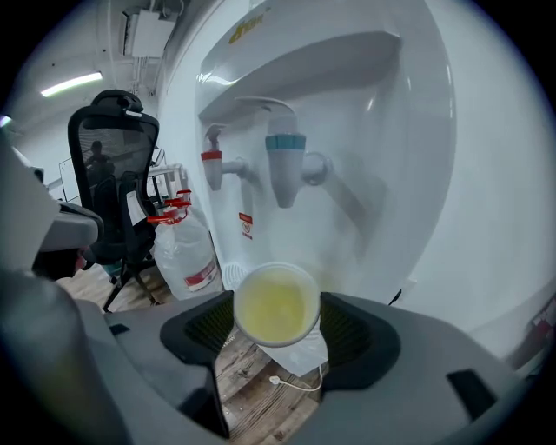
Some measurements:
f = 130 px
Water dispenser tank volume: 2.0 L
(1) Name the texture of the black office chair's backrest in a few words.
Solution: Fine see-through mesh
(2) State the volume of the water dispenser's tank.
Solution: The water dispenser's tank has a volume of 2.0 L.
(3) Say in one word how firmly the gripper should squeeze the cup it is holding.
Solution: Gently
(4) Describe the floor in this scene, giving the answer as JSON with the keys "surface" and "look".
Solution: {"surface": "floor", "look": "wood planks"}
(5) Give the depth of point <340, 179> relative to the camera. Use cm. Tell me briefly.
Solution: About 8.0cm from the camera.
